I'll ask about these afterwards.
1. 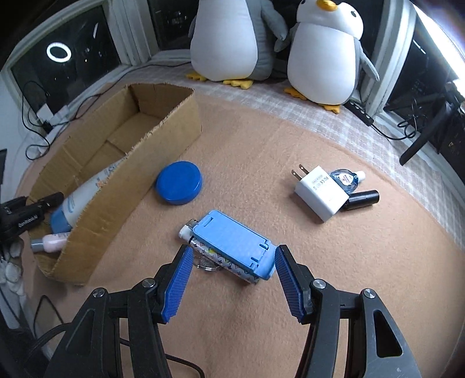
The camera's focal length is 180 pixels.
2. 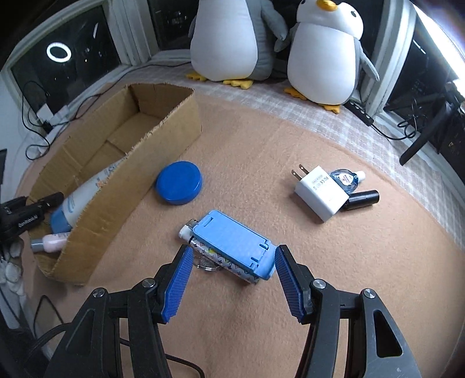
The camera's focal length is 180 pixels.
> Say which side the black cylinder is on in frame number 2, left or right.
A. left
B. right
B.
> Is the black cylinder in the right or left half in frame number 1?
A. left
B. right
B.
